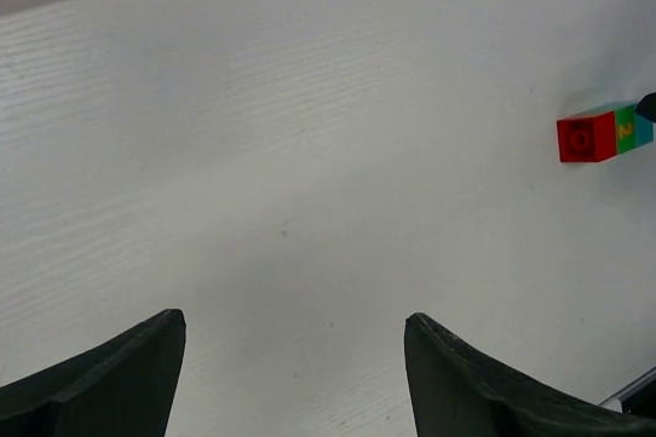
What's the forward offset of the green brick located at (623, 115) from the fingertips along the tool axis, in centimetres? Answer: 20.7 cm
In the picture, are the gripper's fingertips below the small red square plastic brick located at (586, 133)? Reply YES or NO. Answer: YES
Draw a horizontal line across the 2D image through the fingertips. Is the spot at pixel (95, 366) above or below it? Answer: below
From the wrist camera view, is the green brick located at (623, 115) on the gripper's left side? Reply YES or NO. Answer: NO
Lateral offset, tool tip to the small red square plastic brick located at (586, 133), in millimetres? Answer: 197 mm to the right
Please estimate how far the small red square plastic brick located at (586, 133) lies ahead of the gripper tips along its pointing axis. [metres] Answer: 0.198 m
